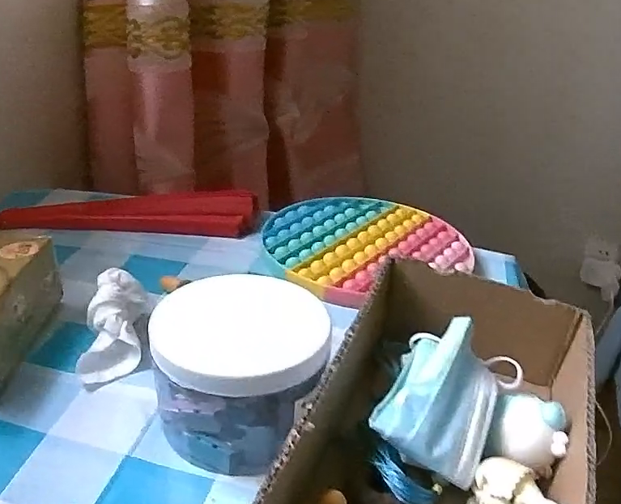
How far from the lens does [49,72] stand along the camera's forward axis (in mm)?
680

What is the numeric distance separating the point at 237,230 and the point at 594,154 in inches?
34.01

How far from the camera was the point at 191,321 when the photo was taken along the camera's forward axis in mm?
310

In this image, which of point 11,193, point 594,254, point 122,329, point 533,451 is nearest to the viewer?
point 533,451

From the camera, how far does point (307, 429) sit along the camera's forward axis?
0.243 meters

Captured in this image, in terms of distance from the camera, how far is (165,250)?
530 millimetres

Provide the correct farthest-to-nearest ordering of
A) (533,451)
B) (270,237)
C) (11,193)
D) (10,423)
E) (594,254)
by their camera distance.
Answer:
(594,254) > (11,193) > (270,237) > (10,423) > (533,451)

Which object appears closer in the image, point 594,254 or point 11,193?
point 11,193

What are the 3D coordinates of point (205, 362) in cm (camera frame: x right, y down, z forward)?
(-5.0, 5.2, 28.3)

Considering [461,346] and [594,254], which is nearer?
[461,346]

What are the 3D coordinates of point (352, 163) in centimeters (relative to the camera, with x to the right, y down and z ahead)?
(8.2, -17.8, 118.7)

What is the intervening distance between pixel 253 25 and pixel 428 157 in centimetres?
59.7

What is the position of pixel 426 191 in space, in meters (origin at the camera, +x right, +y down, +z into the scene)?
(0.239, -0.131, 1.245)

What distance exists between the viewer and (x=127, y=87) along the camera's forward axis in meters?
0.728

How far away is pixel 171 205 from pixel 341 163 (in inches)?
24.34

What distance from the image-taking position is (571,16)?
1013mm

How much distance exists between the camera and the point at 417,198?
49.52 inches

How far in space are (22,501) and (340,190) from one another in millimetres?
941

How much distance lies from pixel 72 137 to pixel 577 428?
2.315 ft

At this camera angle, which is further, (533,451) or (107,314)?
(107,314)

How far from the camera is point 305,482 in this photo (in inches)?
10.29

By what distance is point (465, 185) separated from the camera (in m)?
1.220

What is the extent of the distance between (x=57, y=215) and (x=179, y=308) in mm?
314
